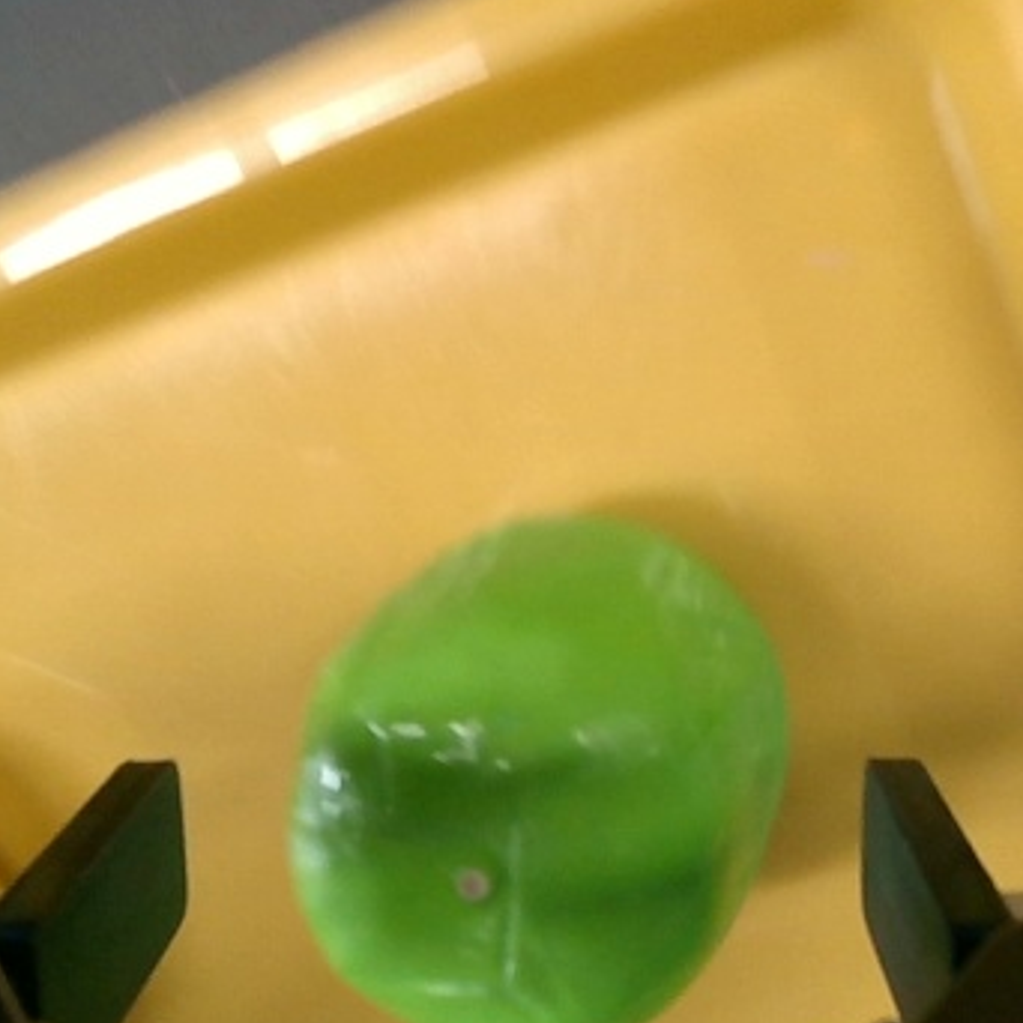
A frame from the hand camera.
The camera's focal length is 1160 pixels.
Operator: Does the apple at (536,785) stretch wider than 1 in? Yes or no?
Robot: yes
